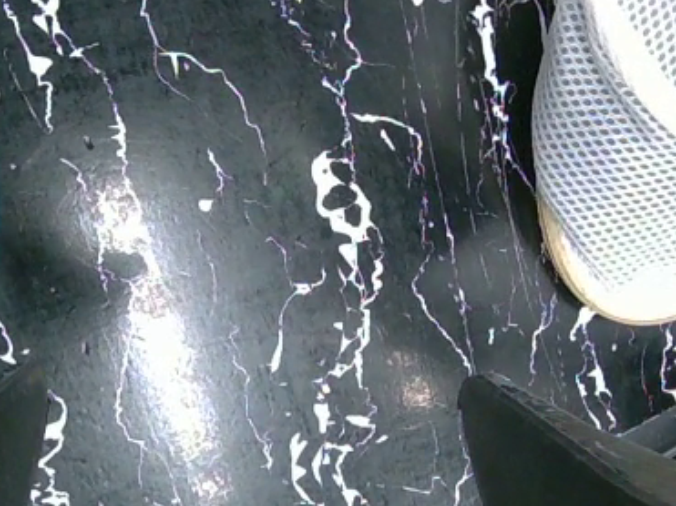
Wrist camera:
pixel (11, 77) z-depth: 25.4 cm
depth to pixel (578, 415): 40.0 cm
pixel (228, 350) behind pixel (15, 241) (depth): 4.3 cm
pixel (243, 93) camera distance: 29.6 cm
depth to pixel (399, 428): 34.5 cm
